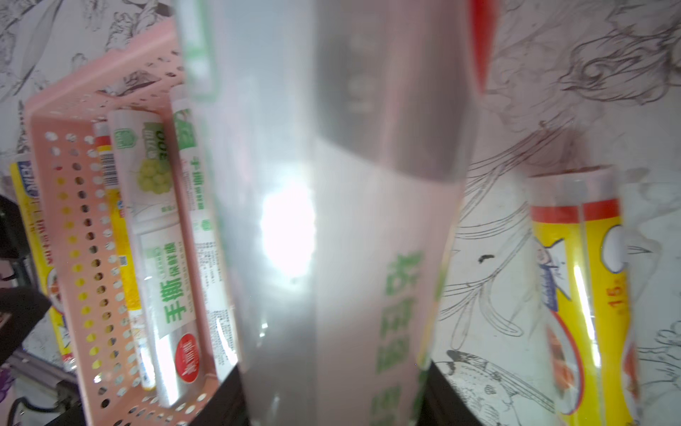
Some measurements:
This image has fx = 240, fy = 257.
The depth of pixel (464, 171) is 18.2 cm.
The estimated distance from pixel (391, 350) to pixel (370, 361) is 0.8 cm.
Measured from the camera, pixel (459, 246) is 18.9 cm away.
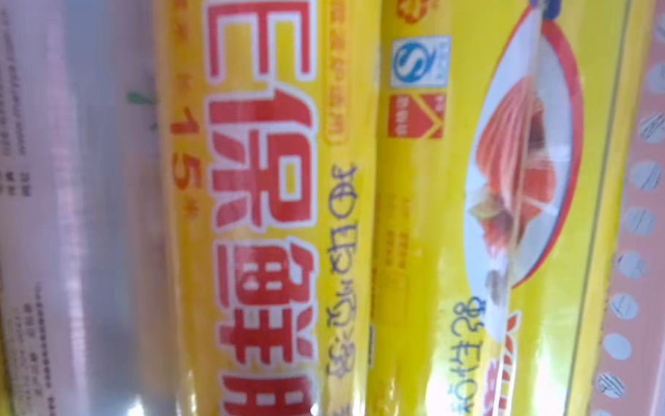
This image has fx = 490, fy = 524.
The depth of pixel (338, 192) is 8.4 cm.
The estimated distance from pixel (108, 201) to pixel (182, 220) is 2.3 cm.
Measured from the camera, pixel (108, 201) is 9.5 cm away.
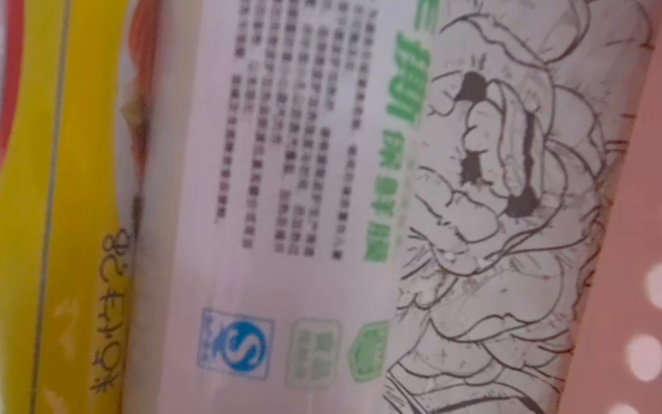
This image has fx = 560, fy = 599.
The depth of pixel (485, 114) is 14.1 cm.
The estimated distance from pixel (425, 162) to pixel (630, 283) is 5.1 cm.
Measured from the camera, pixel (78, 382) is 8.3 cm away.
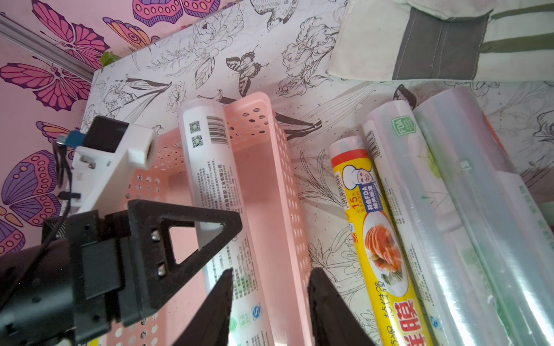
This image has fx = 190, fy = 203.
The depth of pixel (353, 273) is 21.7 cm.
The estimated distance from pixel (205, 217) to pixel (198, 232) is 2.8 cm.
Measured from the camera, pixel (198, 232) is 17.0 cm away.
